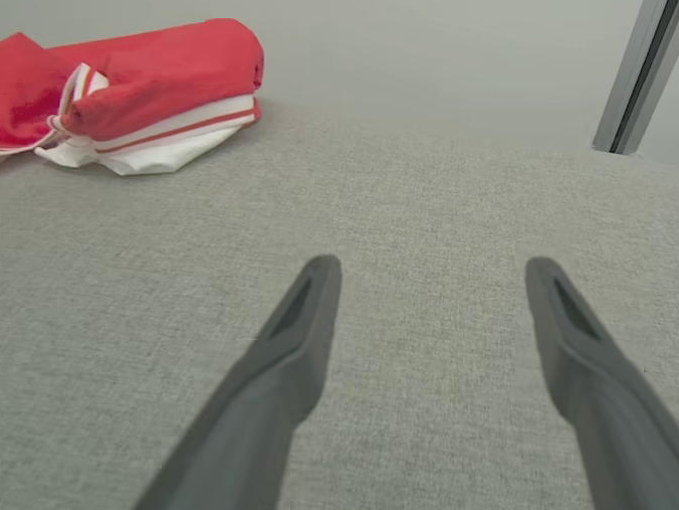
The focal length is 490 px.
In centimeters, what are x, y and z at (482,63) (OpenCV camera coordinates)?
(18.9, -25.7, 62.6)

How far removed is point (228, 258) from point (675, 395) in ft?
0.691

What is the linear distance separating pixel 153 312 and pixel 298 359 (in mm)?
162

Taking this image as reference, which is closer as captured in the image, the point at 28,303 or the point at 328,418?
the point at 328,418

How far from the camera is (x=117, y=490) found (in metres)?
0.172

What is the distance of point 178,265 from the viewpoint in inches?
9.83

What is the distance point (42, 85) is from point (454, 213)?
0.287 m

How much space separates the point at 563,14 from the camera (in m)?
0.562

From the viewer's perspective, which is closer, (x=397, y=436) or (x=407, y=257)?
(x=397, y=436)

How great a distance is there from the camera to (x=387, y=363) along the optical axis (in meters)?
0.200

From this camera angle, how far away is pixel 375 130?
0.392 meters

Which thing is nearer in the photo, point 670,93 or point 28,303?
point 28,303

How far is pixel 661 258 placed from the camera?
24.9cm

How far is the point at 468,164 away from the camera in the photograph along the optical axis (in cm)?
34.0

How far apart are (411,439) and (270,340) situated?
111 mm

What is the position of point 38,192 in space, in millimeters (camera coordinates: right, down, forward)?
(-163, -35, 306)

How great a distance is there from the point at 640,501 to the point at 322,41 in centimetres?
69.1

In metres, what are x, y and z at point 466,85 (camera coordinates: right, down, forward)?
(0.172, -0.234, 0.648)

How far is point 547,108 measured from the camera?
25.01 inches

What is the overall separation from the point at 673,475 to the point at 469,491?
117 mm

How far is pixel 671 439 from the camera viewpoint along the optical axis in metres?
0.058

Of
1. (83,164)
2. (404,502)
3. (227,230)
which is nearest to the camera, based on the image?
(404,502)

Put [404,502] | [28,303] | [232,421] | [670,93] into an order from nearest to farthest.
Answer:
1. [232,421]
2. [404,502]
3. [28,303]
4. [670,93]
